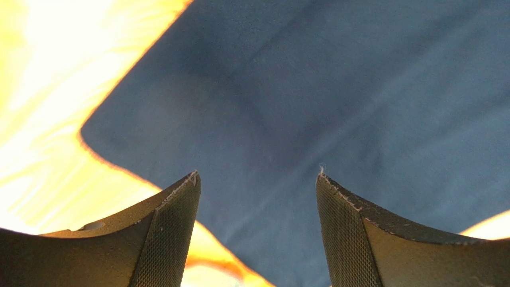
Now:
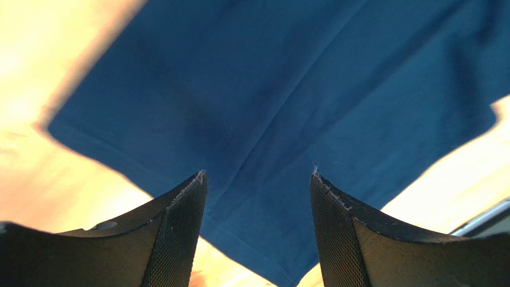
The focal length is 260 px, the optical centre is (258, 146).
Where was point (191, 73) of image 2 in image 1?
[261, 63]
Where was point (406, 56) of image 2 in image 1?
out of view
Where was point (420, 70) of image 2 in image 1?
out of view
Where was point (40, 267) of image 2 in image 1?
on the gripper
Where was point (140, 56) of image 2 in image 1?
[206, 46]
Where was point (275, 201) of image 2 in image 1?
hidden
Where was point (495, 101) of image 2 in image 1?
out of view
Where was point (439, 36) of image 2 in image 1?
out of view
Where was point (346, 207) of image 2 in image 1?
on the gripper
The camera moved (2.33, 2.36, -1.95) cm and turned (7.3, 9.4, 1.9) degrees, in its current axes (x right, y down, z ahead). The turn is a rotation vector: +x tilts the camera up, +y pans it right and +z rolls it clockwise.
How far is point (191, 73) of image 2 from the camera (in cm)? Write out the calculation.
Same point in image 1: (261, 63)
Lens distortion: small
Corrected for the turn = (261, 63) rotated by (-7.3, -9.4, -1.9) degrees = (216, 98)
Parallax in x = 216 − 191 = 25 px
Pixels from centre = 216 − 258 = -42 px
Depth = (focal length × move right − pixels from centre × move ahead) / parallax = (260 × 2.33 − (-42) × (-1.95)) / 25 = (605.8 − 81.9) / 25 = 523.9 / 25 = 21.0 cm
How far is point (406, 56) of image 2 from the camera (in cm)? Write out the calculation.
Same point in image 1: out of view, so can't triangulate
Depth by eye ≈ 21.9 cm
